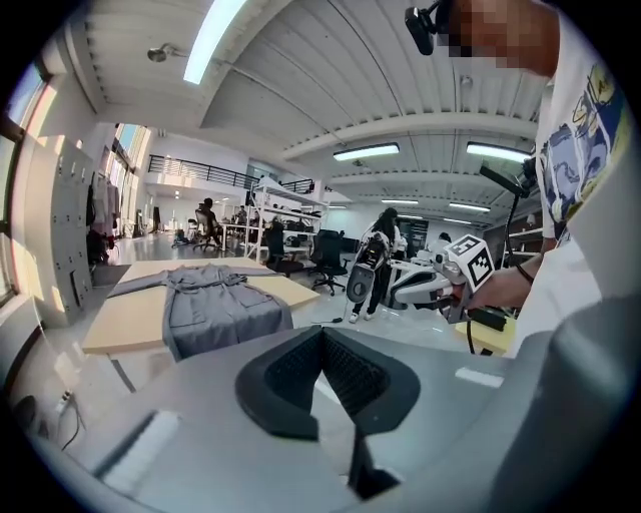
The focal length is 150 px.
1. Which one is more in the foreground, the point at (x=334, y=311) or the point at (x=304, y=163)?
the point at (x=334, y=311)
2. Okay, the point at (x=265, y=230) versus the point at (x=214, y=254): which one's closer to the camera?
the point at (x=265, y=230)
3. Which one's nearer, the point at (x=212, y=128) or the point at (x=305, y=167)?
the point at (x=212, y=128)
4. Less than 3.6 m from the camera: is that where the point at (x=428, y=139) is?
yes
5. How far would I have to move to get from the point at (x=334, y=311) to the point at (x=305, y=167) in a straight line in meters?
3.57 m
